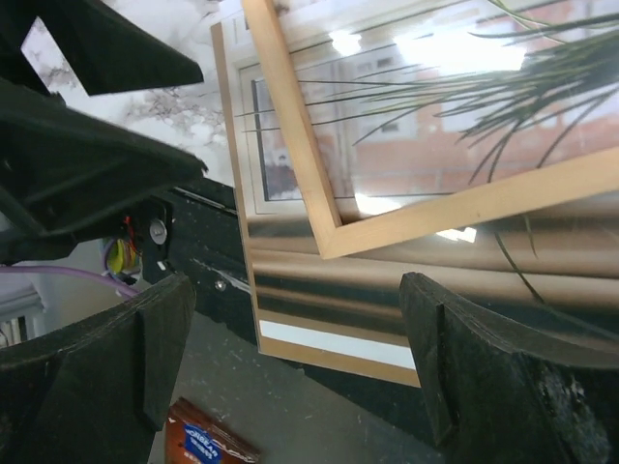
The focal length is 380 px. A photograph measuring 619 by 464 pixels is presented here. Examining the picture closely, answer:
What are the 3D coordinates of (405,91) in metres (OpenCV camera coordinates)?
(0.061, -0.093, 0.247)

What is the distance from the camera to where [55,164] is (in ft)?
0.564

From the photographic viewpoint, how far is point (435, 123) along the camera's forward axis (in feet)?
0.789

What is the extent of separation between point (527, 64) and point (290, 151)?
15.9 centimetres

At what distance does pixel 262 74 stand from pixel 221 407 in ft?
1.192

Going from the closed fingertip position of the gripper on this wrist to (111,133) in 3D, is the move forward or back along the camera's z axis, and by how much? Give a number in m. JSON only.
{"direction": "forward", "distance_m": 0.021}

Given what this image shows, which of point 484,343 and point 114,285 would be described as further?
point 114,285

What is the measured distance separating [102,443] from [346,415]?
0.290 m

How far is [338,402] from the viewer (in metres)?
0.341

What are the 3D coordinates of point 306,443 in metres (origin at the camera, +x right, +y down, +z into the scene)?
(-0.006, 0.208, 0.375)

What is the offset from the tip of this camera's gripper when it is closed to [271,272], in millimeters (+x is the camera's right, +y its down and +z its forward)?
(-31, 15, 197)

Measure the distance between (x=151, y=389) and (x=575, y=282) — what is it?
225 mm

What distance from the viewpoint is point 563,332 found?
0.224 meters

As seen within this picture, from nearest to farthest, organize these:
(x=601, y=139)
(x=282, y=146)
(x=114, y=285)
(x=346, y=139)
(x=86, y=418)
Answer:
1. (x=86, y=418)
2. (x=601, y=139)
3. (x=346, y=139)
4. (x=282, y=146)
5. (x=114, y=285)

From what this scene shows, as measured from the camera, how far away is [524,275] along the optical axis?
9.04 inches

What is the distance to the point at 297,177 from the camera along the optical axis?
11.11 inches

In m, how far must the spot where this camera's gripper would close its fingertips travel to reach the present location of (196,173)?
0.089

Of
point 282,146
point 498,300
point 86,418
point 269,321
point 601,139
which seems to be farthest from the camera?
point 269,321

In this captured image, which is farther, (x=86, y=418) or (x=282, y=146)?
(x=282, y=146)

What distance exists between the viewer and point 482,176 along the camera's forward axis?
232mm

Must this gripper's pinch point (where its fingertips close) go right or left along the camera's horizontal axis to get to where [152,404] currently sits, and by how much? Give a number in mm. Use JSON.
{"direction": "left", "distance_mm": 41}

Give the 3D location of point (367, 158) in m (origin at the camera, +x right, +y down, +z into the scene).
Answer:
(0.039, -0.054, 0.272)

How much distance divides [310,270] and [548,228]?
0.573ft

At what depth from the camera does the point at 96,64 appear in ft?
0.770

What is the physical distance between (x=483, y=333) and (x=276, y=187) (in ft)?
0.834

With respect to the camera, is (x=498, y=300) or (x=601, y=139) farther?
(x=498, y=300)

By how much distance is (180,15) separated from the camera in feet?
1.145
